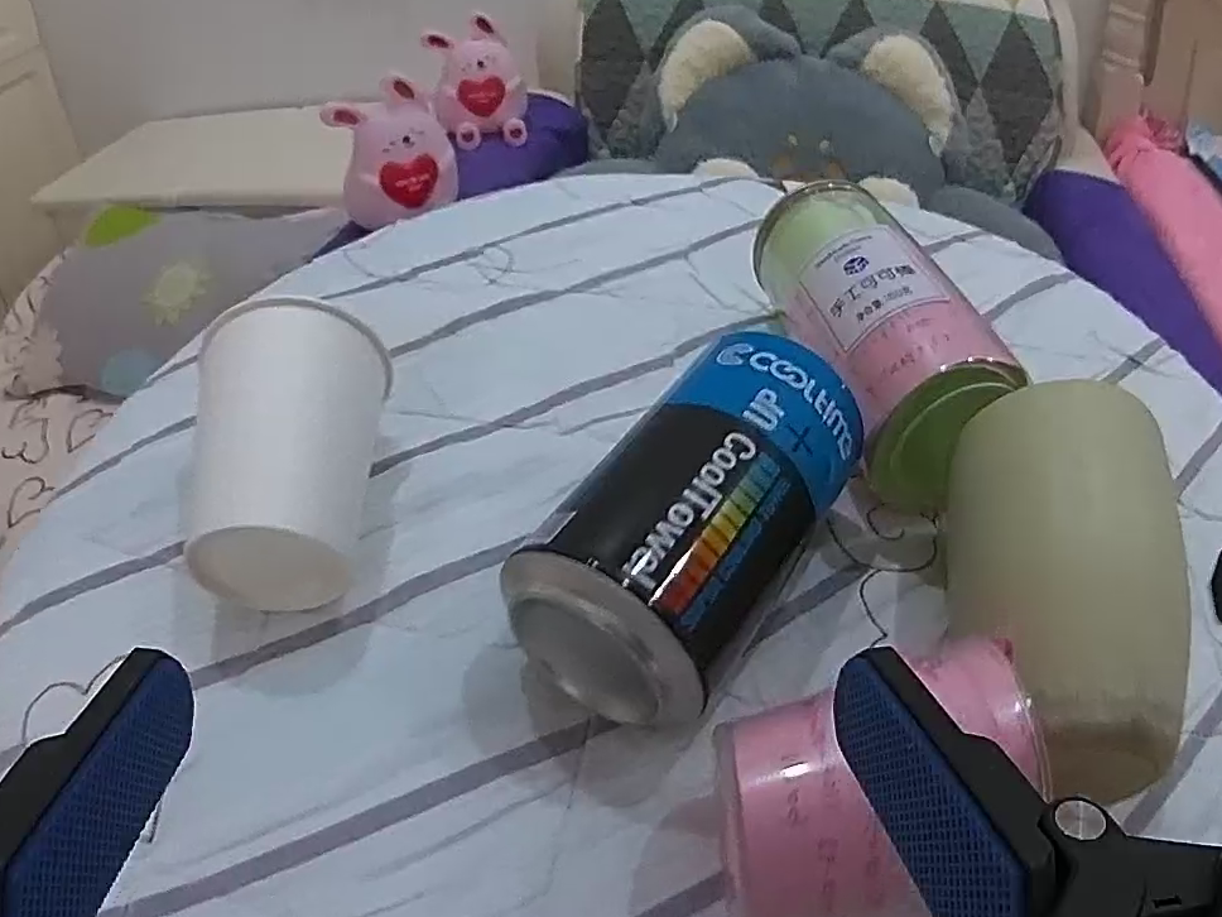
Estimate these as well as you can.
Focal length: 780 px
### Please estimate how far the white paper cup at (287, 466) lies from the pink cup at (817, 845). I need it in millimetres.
Looks like 171 mm.

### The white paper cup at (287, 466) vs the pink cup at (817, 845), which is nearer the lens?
The pink cup is nearer.

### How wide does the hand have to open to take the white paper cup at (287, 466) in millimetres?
Somewhere near 58 mm.

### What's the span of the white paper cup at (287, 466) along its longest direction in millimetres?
Roughly 103 mm at its longest.

